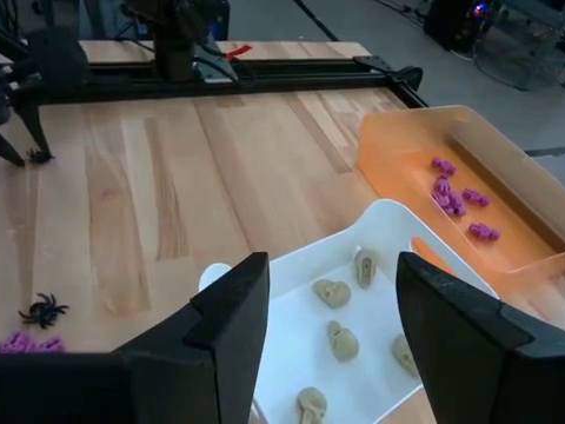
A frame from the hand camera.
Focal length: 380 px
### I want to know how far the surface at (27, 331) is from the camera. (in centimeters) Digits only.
29.8

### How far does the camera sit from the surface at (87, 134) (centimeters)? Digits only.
47.1

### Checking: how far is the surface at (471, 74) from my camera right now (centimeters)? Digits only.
300.5

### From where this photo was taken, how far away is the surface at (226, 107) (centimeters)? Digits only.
55.6

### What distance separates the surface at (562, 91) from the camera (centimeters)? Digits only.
306.6

